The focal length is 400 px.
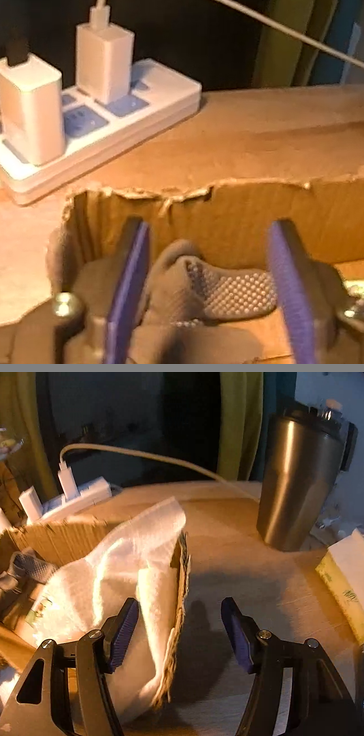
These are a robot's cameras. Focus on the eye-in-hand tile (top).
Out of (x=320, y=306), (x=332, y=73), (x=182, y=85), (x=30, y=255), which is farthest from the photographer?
(x=332, y=73)

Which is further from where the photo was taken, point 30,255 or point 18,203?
point 18,203

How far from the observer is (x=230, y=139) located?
337 mm

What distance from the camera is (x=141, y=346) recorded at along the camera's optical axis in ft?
0.503

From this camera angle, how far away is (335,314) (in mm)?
77

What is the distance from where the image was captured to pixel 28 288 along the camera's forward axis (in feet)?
0.682

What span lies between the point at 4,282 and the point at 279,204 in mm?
157

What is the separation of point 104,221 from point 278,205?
8.6cm

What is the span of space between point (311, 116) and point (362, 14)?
2.734 ft

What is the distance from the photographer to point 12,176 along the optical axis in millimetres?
236

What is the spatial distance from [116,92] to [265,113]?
5.90 inches

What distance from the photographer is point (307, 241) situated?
218mm

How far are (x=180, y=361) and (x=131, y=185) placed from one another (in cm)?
15.8

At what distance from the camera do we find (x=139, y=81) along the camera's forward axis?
0.340 metres

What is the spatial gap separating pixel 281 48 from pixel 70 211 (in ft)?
2.596

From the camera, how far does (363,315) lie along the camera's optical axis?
0.075 m

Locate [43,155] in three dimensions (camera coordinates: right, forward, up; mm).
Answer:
(-87, 241, 15)

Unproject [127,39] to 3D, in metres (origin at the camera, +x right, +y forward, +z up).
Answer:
(-0.041, 0.283, 0.105)

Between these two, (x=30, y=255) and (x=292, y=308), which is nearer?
(x=292, y=308)

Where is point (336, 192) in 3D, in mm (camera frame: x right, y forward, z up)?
(81, 199, -7)

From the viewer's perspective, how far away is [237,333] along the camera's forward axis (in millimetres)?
159

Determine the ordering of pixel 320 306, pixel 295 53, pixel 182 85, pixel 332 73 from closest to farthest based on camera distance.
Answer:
pixel 320 306, pixel 182 85, pixel 295 53, pixel 332 73

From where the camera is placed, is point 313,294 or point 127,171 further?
point 127,171
